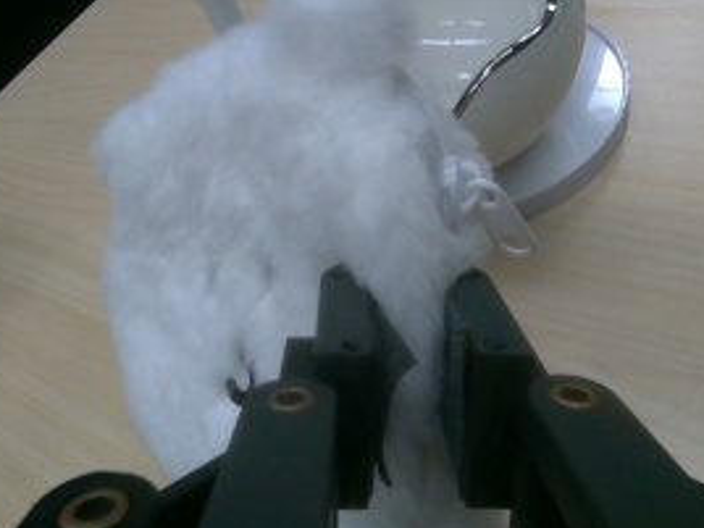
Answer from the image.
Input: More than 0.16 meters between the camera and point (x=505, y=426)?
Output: no
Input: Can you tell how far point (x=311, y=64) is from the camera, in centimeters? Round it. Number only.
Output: 11
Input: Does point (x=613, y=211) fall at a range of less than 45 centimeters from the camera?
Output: yes
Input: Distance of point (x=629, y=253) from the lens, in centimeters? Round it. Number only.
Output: 24
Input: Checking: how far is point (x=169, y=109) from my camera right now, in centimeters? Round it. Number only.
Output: 14
